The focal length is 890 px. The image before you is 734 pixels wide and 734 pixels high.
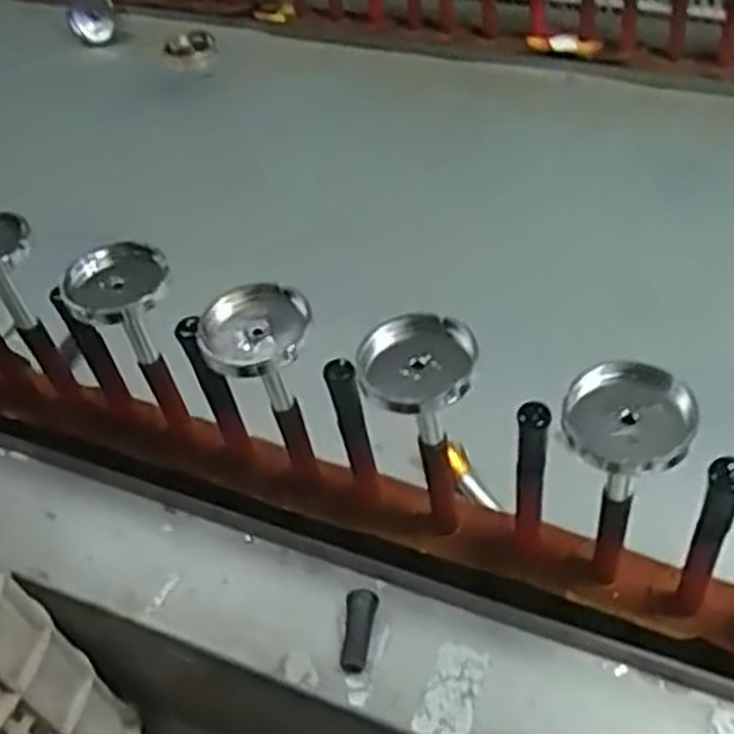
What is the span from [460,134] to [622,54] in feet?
0.93

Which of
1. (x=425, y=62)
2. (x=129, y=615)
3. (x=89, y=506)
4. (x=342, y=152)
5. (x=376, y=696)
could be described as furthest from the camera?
(x=342, y=152)

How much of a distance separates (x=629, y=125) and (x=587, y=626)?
76.3 cm

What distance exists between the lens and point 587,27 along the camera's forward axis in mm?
1218

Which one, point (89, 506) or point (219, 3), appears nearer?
point (89, 506)

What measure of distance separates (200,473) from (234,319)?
175mm

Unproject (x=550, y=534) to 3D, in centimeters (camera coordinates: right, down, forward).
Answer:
(12.1, 11.0, 57.4)

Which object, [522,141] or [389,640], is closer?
[389,640]

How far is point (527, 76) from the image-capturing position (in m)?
1.14

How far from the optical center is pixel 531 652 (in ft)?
1.79

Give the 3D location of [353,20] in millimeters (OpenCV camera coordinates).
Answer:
(-17, -479, 1239)

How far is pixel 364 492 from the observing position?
613 mm

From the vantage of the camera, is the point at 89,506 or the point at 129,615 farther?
the point at 89,506

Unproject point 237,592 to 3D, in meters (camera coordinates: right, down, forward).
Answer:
(-0.088, 0.155, 0.613)

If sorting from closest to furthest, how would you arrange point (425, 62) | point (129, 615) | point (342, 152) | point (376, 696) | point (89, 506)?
point (376, 696)
point (129, 615)
point (89, 506)
point (425, 62)
point (342, 152)

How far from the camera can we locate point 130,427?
0.69m

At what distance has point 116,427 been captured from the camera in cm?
69.3

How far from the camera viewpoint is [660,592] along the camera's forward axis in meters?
0.54

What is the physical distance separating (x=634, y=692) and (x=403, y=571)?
16.4cm

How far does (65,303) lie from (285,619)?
0.24 metres

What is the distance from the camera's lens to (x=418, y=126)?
125.5 cm

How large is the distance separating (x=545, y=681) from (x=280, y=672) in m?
0.17

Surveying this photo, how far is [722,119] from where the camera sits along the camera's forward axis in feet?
3.30
